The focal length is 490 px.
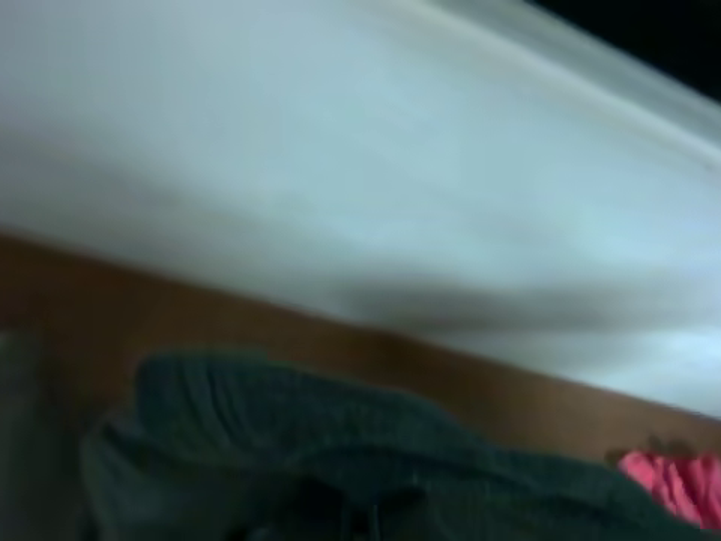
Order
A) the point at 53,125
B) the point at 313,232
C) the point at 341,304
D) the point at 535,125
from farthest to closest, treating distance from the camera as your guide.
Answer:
the point at 341,304, the point at 313,232, the point at 53,125, the point at 535,125

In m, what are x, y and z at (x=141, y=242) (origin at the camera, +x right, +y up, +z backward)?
(-0.234, 0.030, -0.524)

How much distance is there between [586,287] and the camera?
0.542 metres

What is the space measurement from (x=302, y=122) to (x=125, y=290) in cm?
28.1

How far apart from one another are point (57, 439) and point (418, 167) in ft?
1.197

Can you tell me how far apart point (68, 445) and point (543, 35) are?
46.9 cm

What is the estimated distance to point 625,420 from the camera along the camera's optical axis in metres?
0.713

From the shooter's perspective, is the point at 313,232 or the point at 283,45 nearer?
the point at 283,45

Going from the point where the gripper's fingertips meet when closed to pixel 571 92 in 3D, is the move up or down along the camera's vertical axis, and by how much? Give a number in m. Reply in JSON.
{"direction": "up", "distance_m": 0.163}

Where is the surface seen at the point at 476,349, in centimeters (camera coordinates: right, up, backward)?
(16.0, -10.8, -66.8)

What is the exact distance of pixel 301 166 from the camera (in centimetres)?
42.6

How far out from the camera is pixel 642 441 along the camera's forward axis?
70.4 centimetres

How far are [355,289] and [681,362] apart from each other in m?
0.474

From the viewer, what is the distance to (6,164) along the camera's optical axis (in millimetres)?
443

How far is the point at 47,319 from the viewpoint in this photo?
0.474 metres

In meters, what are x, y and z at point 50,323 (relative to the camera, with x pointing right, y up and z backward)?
(-0.301, -0.052, -0.473)

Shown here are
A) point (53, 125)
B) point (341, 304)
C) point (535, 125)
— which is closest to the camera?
point (535, 125)

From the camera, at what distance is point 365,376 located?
0.581m

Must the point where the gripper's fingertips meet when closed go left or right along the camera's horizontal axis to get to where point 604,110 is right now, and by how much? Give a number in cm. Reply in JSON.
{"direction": "right", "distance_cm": 18.3}

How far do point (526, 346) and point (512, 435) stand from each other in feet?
0.383

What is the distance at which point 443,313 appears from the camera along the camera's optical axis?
1.966ft

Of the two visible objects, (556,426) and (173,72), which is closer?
(173,72)

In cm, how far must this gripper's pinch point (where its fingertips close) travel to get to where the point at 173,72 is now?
34.8

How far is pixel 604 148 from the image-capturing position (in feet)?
1.274

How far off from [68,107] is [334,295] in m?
0.323

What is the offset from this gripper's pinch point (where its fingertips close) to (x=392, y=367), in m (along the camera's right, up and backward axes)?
(0.040, -0.086, -0.508)
